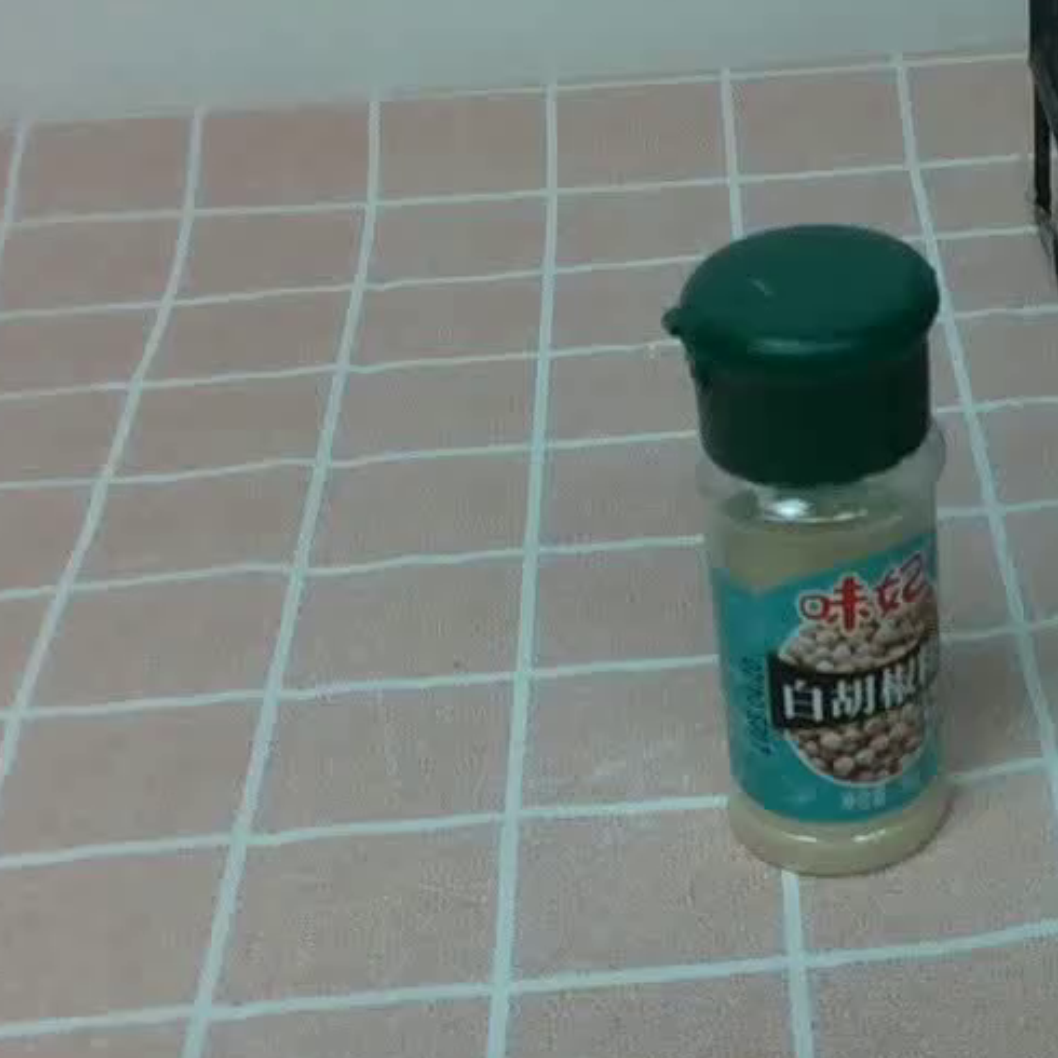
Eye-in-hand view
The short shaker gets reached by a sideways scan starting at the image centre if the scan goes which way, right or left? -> Right.
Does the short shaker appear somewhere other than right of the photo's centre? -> No.
